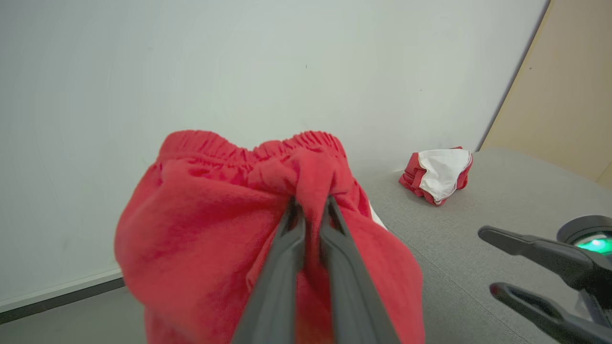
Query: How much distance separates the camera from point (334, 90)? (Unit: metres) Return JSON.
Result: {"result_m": 0.729}
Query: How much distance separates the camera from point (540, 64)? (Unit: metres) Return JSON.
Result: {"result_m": 1.207}
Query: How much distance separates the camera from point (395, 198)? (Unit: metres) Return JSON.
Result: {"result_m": 0.590}
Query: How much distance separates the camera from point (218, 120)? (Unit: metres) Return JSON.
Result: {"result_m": 0.585}
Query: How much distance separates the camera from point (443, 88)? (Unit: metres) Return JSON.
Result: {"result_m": 1.031}
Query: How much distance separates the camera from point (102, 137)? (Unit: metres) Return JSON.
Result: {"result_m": 0.472}
